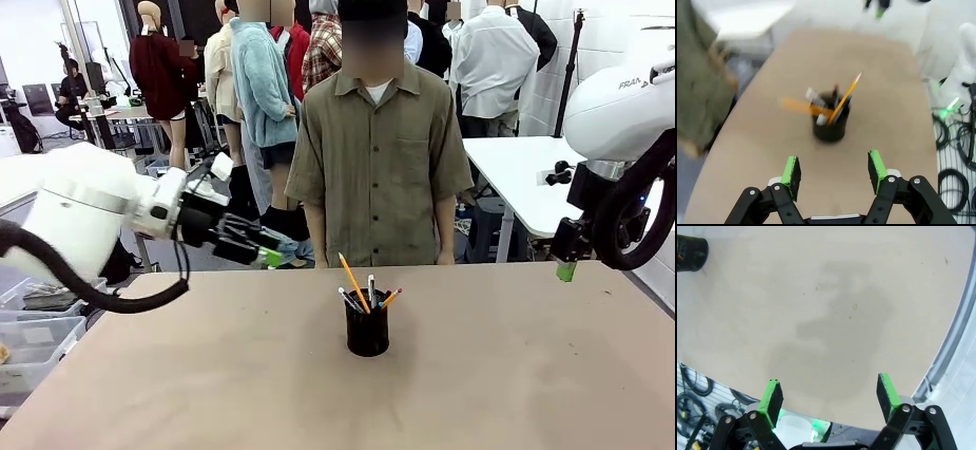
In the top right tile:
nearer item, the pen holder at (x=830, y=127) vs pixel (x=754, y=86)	the pen holder at (x=830, y=127)
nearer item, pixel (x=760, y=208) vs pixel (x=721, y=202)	pixel (x=760, y=208)
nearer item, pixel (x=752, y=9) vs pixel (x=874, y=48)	pixel (x=874, y=48)
